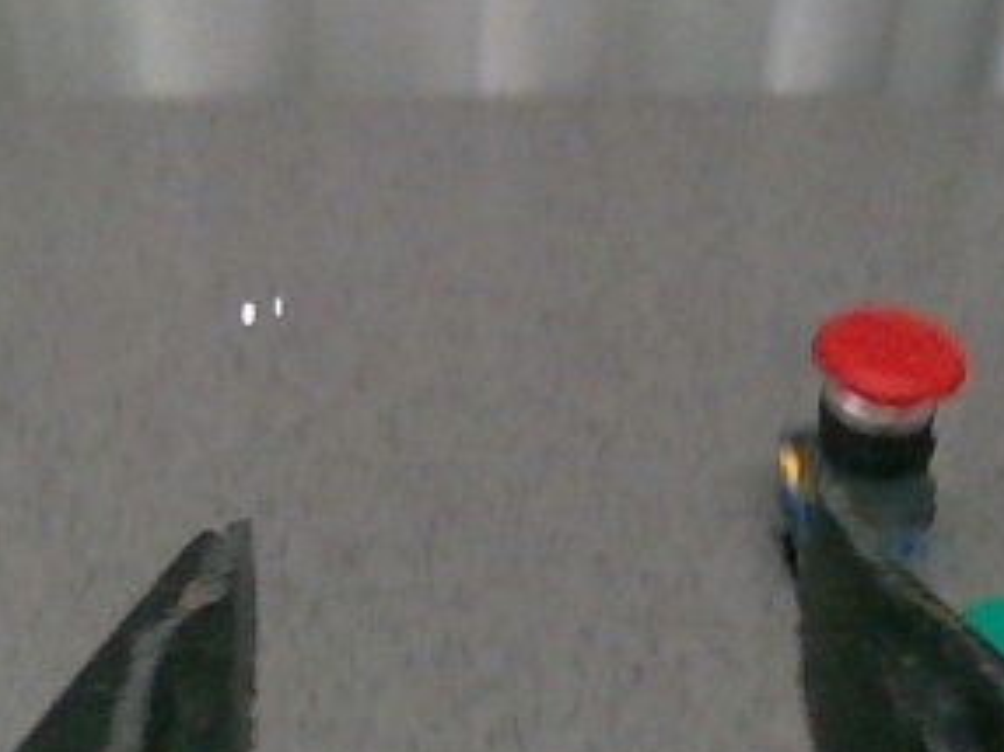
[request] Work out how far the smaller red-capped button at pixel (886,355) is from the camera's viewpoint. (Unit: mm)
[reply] about 352 mm
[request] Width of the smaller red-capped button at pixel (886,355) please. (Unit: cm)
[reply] about 3.7 cm
